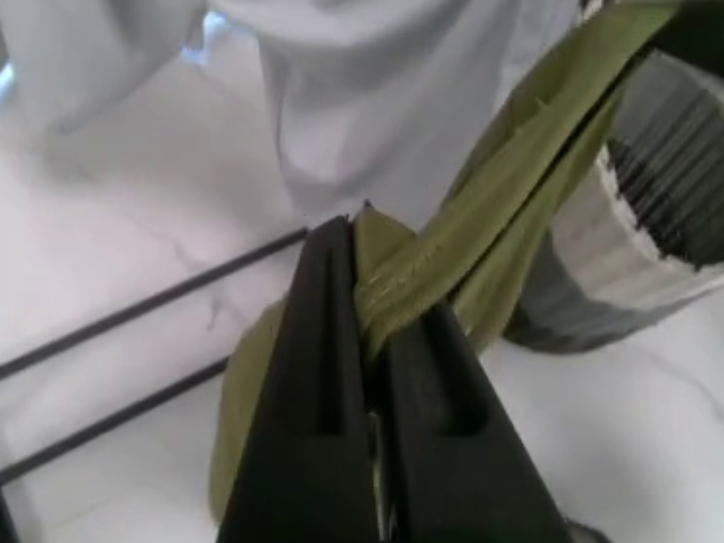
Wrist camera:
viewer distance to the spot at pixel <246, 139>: 45 inches
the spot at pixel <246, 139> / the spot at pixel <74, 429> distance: 23 inches
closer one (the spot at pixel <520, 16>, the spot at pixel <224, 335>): the spot at pixel <520, 16>
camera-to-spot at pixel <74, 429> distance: 33 inches
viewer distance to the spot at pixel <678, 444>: 39 inches
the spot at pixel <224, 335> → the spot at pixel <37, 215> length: 15 inches
